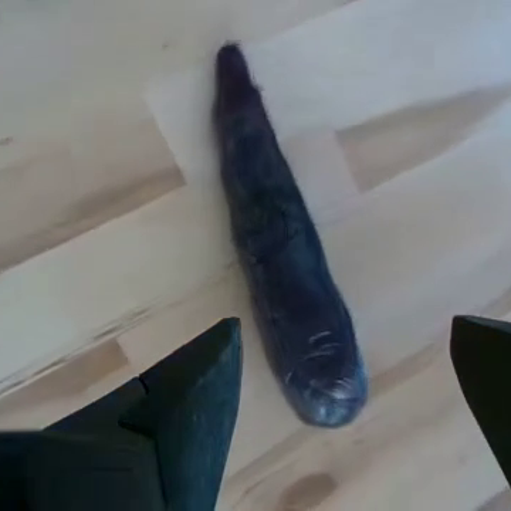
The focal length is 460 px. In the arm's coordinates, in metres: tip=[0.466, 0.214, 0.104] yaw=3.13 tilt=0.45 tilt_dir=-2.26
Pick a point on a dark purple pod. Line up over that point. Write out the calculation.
Dark purple pod: at (277, 242)
Going straight down, the gripper lands at: (280, 300)
Error right in the image ~ 0.000 m
Error up in the image ~ 0.022 m
Image right, in the arm's axes = (cos(yaw), sin(yaw)) = (cos(3.13), sin(3.13)) = (-1.000, 0.012)
Image up, in the arm's axes = (-sin(yaw), cos(yaw)) = (-0.012, -1.000)
Move = error right * image right + error up * image up = 0.000 * (-1.000, 0.012) + 0.022 * (-0.012, -1.000) = (0.000, -0.022) m
Goal = tip + move = (0.466, 0.214) + (0.000, -0.022) = (0.466, 0.192) m
Length of the move = sqrt(0.000**2 + (-0.022)**2) = 0.022 m
Already lined up (within 0.02 m)? 0.022 >= 0.02, so no
